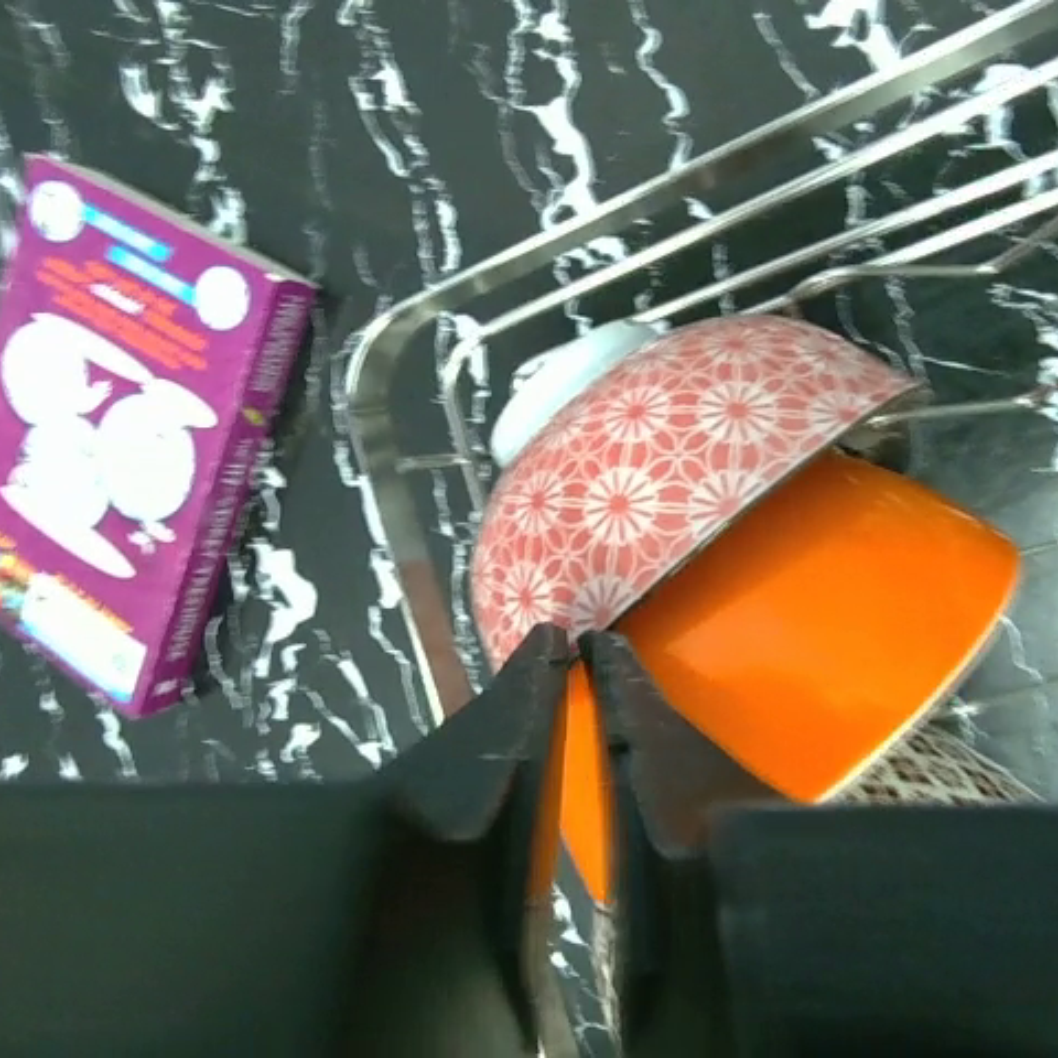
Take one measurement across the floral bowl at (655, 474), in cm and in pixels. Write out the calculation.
Physical size ≈ 9.0 cm
Edges: (474, 601), (823, 331)
Size in the image = √((823 − 474)² + (601 − 331)²) = 441 px
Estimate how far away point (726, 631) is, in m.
0.146
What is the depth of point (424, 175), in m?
0.311
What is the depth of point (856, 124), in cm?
25.5
